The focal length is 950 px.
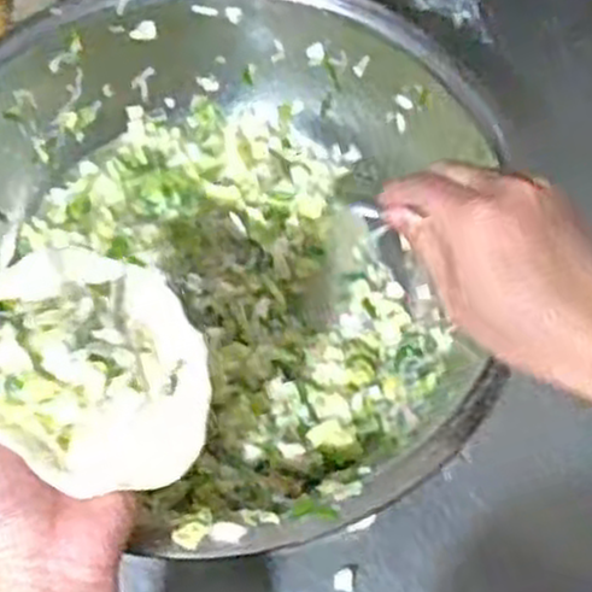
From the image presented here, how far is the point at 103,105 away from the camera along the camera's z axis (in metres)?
0.674

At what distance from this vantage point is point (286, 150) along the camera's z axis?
698mm

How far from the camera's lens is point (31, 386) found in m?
0.414

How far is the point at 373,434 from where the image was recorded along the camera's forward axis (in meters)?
0.583

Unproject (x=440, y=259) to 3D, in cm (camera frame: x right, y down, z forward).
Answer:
(6.4, -1.6, 43.5)

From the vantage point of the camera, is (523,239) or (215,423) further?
(215,423)

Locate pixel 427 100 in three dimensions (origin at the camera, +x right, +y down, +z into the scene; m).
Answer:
(0.084, -0.126, 0.618)

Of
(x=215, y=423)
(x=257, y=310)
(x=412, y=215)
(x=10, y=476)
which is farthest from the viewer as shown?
(x=257, y=310)

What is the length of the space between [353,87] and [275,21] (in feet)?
0.232

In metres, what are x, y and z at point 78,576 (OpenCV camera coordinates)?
(-0.091, 0.118, 0.398)

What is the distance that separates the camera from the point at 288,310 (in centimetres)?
65.1

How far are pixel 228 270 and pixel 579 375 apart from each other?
297 mm

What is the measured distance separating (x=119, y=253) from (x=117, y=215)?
32mm

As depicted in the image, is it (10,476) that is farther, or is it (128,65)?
(128,65)

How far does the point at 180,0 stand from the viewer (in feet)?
2.122

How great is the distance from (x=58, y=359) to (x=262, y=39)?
330 millimetres

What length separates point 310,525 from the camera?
472 millimetres

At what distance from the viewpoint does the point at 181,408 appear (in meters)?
0.439

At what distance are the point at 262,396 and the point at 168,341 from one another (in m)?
0.188

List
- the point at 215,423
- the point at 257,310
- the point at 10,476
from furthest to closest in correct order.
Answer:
the point at 257,310, the point at 215,423, the point at 10,476

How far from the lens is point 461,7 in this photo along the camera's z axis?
2.618 ft

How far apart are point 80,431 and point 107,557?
0.056 metres
